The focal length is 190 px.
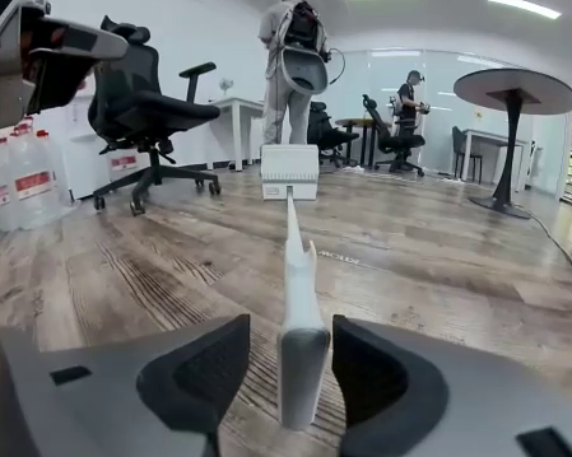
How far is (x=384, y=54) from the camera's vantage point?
8.469 feet

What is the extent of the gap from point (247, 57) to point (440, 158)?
141.23 inches

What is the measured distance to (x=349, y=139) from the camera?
2347mm

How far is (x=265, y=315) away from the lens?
0.24m

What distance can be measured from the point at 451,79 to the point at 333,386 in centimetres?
445.5

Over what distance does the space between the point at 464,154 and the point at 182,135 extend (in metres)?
3.81

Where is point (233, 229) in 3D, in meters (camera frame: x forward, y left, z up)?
(0.504, 0.139, -0.004)

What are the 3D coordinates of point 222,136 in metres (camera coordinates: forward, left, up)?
(2.227, 0.809, 1.148)

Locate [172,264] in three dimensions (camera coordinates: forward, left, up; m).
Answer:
(0.346, 0.221, -0.070)

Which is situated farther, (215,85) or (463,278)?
(215,85)

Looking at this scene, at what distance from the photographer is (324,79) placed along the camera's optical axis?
104.5cm

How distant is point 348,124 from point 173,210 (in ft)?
9.47

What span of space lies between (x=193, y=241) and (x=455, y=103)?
14.083ft

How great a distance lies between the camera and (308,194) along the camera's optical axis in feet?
2.54

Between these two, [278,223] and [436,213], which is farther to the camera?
[436,213]

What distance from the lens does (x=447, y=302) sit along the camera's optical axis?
0.759 ft

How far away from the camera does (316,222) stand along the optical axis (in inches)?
21.87

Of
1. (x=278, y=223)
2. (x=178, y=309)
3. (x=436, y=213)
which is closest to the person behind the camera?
(x=178, y=309)

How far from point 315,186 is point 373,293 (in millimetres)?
560

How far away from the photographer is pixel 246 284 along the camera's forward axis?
297mm

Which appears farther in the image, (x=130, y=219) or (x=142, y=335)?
(x=130, y=219)

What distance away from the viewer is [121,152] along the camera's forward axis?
3.666ft

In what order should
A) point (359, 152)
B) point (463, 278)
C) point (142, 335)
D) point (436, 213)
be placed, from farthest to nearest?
point (359, 152) → point (436, 213) → point (463, 278) → point (142, 335)
